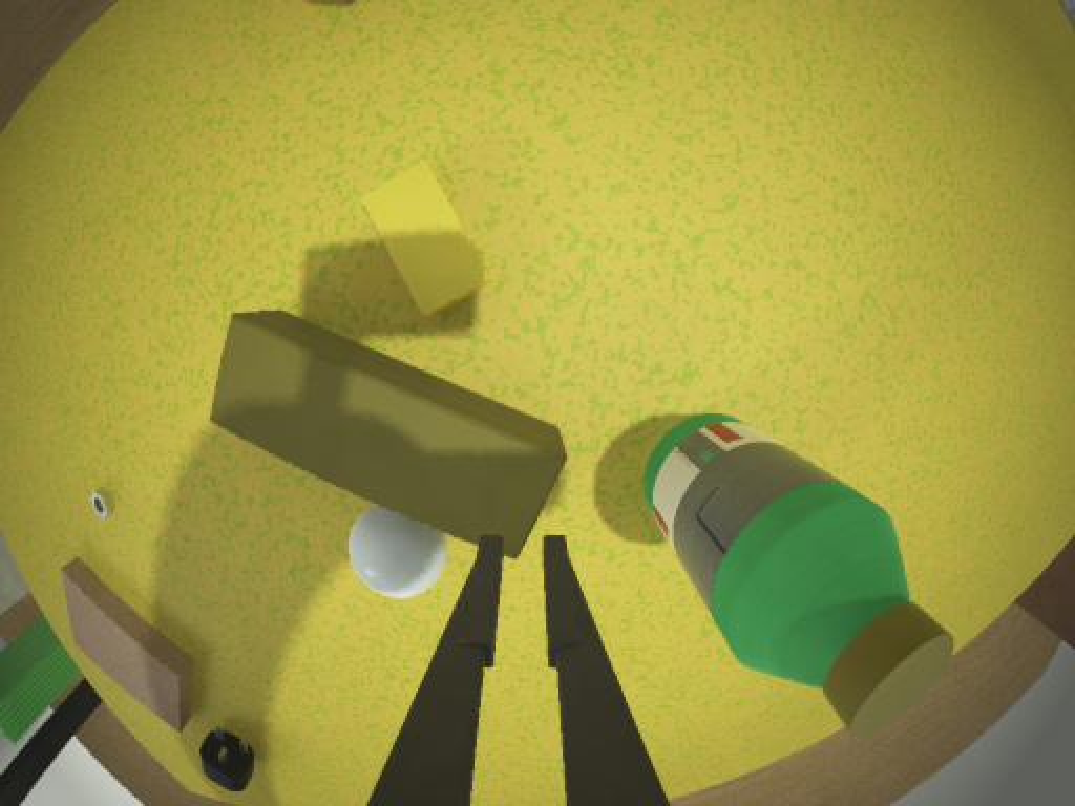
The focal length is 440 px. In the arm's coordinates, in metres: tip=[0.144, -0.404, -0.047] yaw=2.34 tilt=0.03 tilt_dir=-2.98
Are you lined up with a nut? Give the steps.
Nut: at (103, 502)
Where the gripper would land: (522, 494)
Offset right in the image ≈ -0.254 m
Offset up in the image ≈ -0.035 m
Image right, in the arm's axes = (cos(yaw), sin(yaw)) = (cos(2.34), sin(2.34)) = (-0.696, 0.718)
Image up, in the arm's axes = (-sin(yaw), cos(yaw)) = (-0.718, -0.696)
Move = offset right × image right + offset up × image up = -0.254 × (-0.696, 0.718) + (-0.035) × (-0.718, -0.696) = (0.202, -0.158) m
New position = tip + move = (0.144, -0.404) + (0.202, -0.158) = (0.346, -0.562) m
Distance to move = √(0.202² + (-0.158)²) = 0.256 m
Lined up (within 0.02 m)? 0.256 ≥ 0.02, so no
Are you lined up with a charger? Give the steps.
Charger: at (227, 762)
Where the gripper would land: (522, 494)
Offset right in the image ≈ -0.234 m
Offset up in the image ≈ -0.253 m
Image right, in the arm's axes = (cos(yaw), sin(yaw)) = (cos(2.34), sin(2.34)) = (-0.696, 0.718)
Image up, in the arm's axes = (-sin(yaw), cos(yaw)) = (-0.718, -0.696)
Move = offset right × image right + offset up × image up = -0.234 × (-0.696, 0.718) + (-0.253) × (-0.718, -0.696) = (0.345, 0.008) m
New position = tip + move = (0.144, -0.404) + (0.345, 0.008) = (0.489, -0.396) m
Distance to move = √(0.345² + 0.008²) = 0.345 m
Lined up (within 0.02 m)? 0.345 ≥ 0.02, so no
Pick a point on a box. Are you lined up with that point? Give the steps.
Box: at (129, 647)
Where the gripper would land: (522, 494)
Offset right in the image ≈ -0.282 m
Offset up in the image ≈ -0.147 m
Image right, in the arm's axes = (cos(yaw), sin(yaw)) = (cos(2.34), sin(2.34)) = (-0.696, 0.718)
Image up, in the arm's axes = (-sin(yaw), cos(yaw)) = (-0.718, -0.696)
Move = offset right × image right + offset up × image up = -0.282 × (-0.696, 0.718) + (-0.147) × (-0.718, -0.696) = (0.302, -0.100) m
New position = tip + move = (0.144, -0.404) + (0.302, -0.100) = (0.446, -0.504) m
Distance to move = √(0.302² + (-0.100)²) = 0.318 m
Lined up (within 0.02 m)? 0.318 ≥ 0.02, so no
